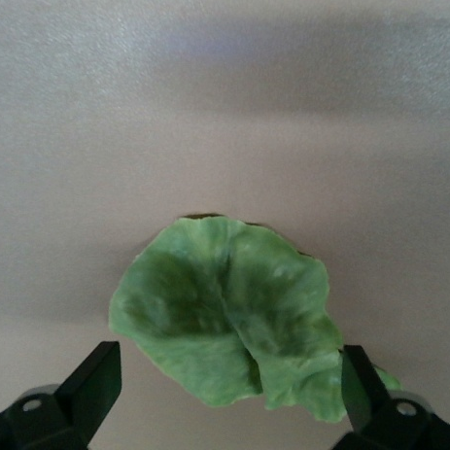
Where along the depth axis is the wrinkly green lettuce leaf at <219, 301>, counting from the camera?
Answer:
165 mm.
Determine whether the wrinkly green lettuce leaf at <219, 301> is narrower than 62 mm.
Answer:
No.
